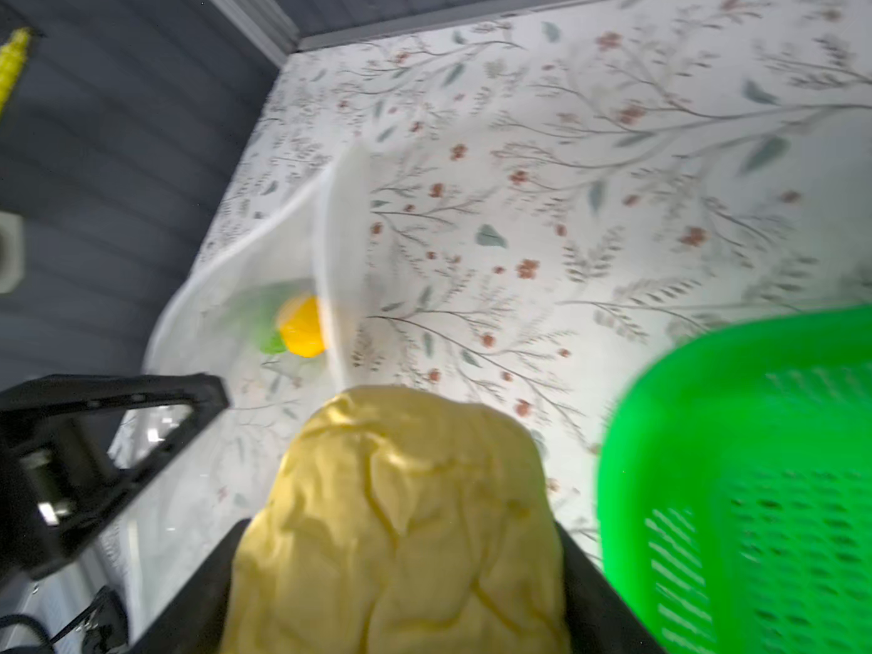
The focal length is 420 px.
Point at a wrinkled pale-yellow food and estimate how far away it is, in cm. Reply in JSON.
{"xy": [397, 567], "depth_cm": 6.8}
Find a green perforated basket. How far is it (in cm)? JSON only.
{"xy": [810, 460], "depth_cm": 21.0}
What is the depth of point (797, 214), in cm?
24.6
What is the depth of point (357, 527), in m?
0.071
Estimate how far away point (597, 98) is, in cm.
34.0
